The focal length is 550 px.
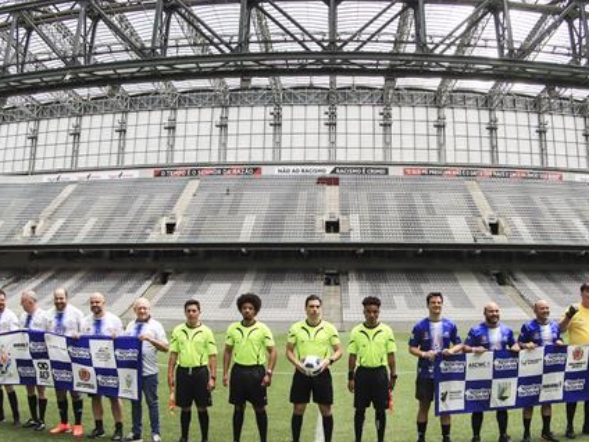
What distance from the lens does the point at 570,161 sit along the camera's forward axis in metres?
47.7

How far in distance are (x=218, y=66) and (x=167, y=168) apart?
3349 centimetres

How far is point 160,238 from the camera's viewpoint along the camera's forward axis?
140 feet

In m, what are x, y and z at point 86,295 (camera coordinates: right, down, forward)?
(-14.71, 5.39, 40.52)

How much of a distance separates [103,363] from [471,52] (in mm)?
33181

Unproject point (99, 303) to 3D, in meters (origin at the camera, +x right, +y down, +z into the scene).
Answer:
(-2.94, 1.27, 8.60)

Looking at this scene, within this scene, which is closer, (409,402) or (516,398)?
(516,398)

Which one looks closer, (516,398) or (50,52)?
(516,398)

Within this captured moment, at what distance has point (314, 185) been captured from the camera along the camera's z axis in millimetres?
46271

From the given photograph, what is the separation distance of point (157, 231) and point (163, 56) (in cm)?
2827

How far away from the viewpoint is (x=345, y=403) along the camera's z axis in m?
11.9

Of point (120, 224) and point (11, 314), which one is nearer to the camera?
point (11, 314)

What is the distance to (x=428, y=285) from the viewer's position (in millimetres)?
38386

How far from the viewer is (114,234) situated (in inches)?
1728

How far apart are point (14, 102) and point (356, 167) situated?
3013cm

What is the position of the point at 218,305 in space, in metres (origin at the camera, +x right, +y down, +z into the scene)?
(-4.95, 5.67, 37.08)

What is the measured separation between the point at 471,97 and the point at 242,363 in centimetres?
4401

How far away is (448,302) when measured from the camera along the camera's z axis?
36.0 meters

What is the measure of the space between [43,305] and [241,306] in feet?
123

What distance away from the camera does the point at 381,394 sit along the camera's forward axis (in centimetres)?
719

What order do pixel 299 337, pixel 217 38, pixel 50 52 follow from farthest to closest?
pixel 50 52 > pixel 217 38 > pixel 299 337

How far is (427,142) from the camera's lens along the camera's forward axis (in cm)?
4753

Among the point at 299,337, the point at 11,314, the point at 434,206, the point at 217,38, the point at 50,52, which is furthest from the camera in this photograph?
the point at 434,206
